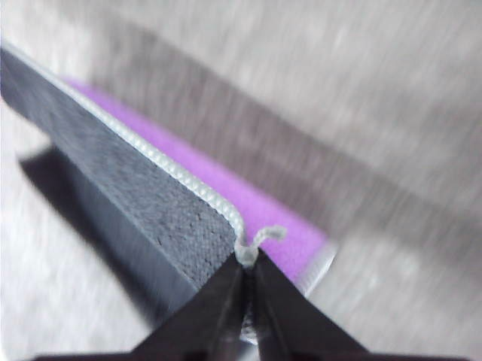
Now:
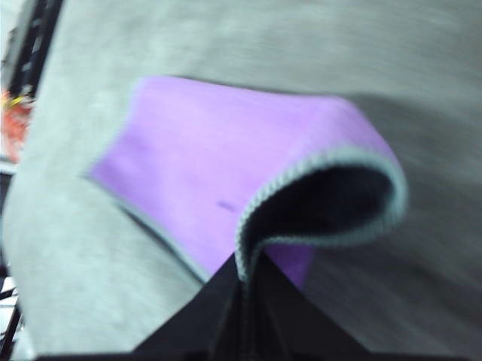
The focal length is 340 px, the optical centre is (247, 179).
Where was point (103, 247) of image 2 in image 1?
[25, 208]
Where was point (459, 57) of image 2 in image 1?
[313, 188]
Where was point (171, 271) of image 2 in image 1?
[94, 254]
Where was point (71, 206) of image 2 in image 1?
out of view
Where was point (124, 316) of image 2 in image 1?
[51, 275]
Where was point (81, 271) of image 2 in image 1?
[3, 221]
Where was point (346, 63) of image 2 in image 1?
[246, 148]
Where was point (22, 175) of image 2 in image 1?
out of view
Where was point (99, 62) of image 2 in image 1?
out of view
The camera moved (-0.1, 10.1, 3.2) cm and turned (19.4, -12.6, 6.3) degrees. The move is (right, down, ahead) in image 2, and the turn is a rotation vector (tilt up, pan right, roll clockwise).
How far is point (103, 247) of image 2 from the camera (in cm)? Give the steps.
Same point in image 1: (25, 208)
Lens distortion: small
Corrected for the turn = (25, 208) rotated by (-19.4, 12.6, -6.3) degrees = (115, 343)
Parallax in y = 343 − 247 = 96 px
Pixels from centre = 343 − 179 = 164 px
Depth = (focal length × move down − pixels from centre × move ahead) / parallax = (340 × 10.1 − 164 × 3.2) / 96 = (3434 − 524.8) / 96 = 2909.2 / 96 = 30.3 cm
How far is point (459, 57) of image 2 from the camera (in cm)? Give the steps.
Same point in image 1: (313, 188)
Lens distortion: small
Corrected for the turn = (313, 188) rotated by (-19.4, 12.6, -6.3) degrees = (411, 301)
Parallax in y = 301 − 57 = 244 px
Pixels from centre = 301 − 179 = 122 px
Depth = (focal length × move down − pixels from centre × move ahead) / parallax = (340 × 10.1 − 122 × 3.2) / 244 = (3434 − 390.4) / 244 = 3043.6 / 244 = 12.5 cm
